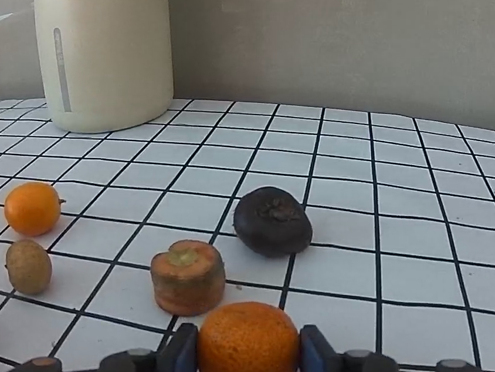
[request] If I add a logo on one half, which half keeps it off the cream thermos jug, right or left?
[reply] right
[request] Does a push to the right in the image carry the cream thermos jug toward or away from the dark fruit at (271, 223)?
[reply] toward
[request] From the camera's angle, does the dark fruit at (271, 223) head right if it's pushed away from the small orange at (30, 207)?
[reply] yes
